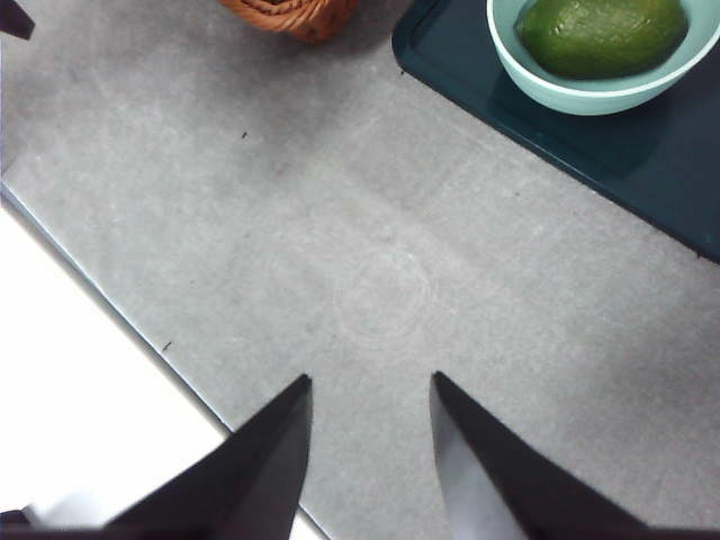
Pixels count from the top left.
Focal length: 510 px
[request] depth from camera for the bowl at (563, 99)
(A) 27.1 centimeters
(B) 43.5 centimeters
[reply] A
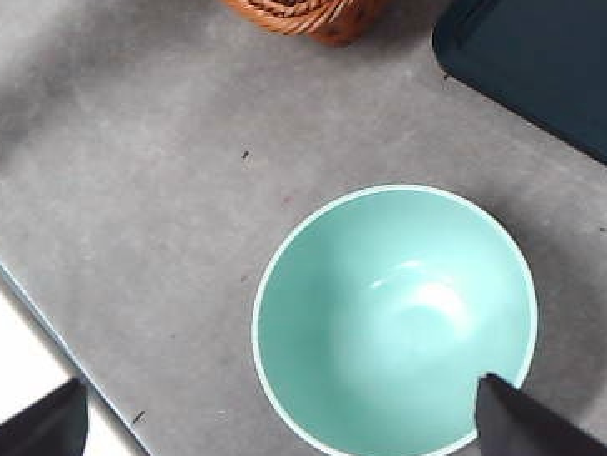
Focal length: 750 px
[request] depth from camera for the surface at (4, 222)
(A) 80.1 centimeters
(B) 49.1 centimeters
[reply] B
